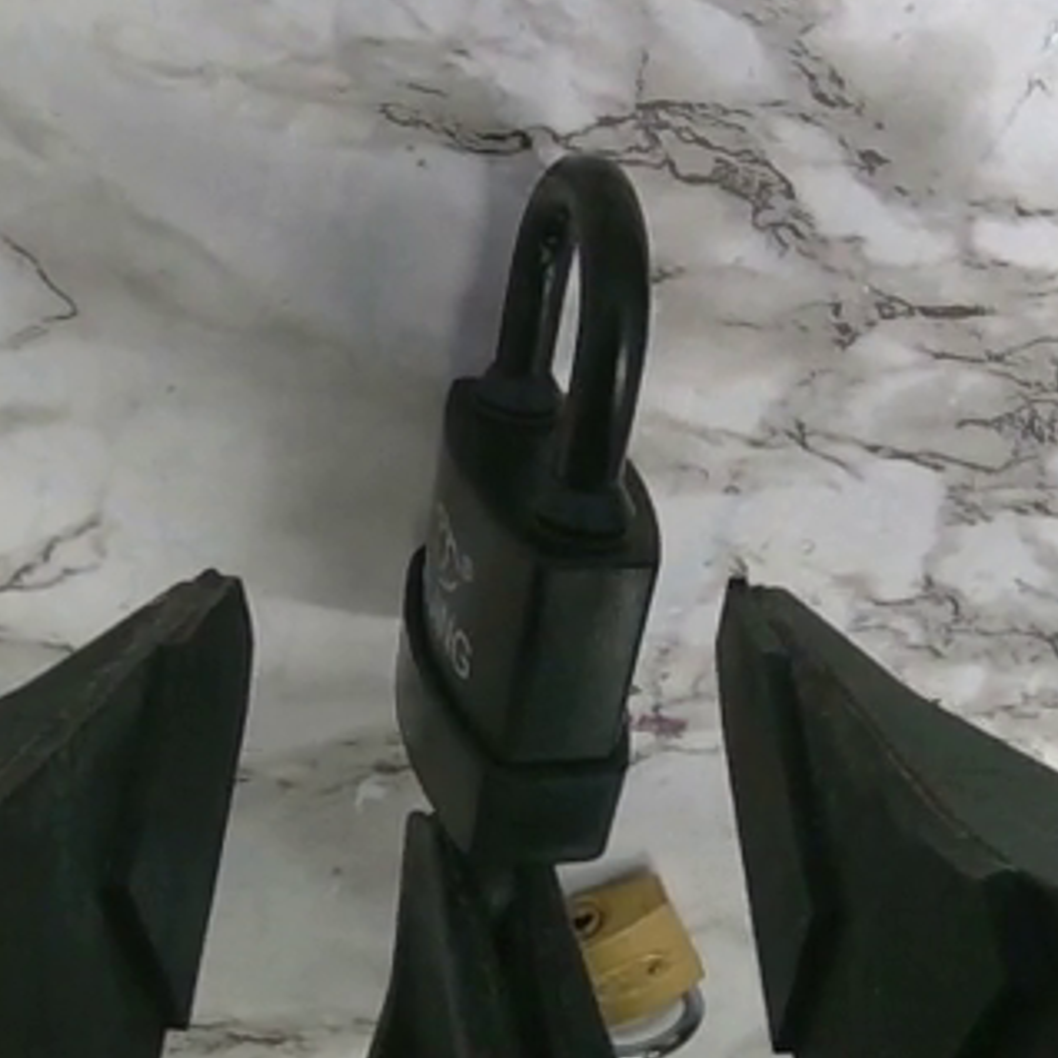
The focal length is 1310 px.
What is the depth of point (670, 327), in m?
0.202
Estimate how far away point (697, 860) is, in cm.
27.5
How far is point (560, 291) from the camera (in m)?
0.182
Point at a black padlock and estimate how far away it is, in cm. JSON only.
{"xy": [533, 573], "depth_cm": 15.5}
